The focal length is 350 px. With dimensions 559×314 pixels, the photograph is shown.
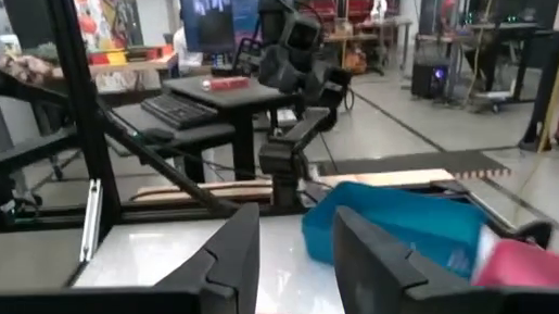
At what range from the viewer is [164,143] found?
93.0 cm

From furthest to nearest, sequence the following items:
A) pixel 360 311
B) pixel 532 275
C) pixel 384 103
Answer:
pixel 384 103 > pixel 532 275 > pixel 360 311

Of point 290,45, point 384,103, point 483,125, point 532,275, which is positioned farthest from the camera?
point 384,103

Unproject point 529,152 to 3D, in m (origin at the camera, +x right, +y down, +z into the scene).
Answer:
(2.104, -0.036, 3.053)

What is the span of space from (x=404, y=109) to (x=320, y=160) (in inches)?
77.85

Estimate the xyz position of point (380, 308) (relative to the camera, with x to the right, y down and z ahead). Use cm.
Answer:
(2.0, 2.9, 6.9)

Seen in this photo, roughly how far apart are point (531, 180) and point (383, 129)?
143.4 centimetres

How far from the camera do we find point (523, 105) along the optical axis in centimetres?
427.4

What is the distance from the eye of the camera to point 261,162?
0.66 metres

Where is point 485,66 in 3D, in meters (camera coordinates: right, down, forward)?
(2.314, -1.013, 4.057)

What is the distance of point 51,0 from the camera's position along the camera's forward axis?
51.1cm

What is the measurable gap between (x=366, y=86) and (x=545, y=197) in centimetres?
341.0

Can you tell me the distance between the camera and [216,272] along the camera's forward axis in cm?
6.3

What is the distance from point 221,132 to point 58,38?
0.55m

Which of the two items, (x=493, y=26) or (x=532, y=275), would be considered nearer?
(x=532, y=275)

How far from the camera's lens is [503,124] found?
12.079ft

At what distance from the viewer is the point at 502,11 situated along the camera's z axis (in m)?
3.91

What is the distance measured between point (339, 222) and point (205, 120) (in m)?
1.01

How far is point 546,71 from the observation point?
2.91 m

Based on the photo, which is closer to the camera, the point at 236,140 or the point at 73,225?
the point at 73,225

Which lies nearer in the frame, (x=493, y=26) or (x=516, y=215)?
(x=516, y=215)

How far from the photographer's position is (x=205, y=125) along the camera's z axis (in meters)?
1.07

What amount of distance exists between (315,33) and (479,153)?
9.595ft
